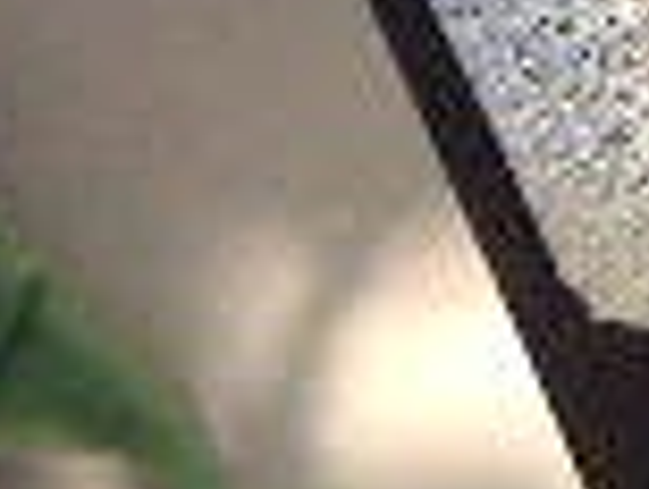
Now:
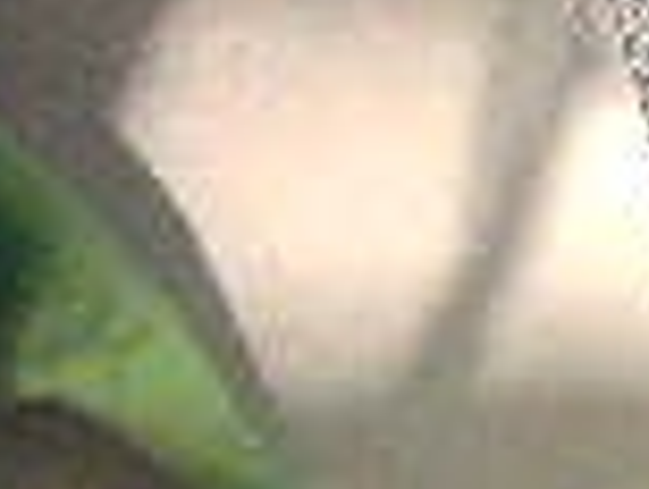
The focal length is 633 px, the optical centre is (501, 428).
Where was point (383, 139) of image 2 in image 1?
[308, 297]
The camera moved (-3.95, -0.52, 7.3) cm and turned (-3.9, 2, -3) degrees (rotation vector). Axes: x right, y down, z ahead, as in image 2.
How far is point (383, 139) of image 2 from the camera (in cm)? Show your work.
In image 1: (308, 297)
Lens distortion: too large to triangulate
Estimated depth: about 9.6 cm
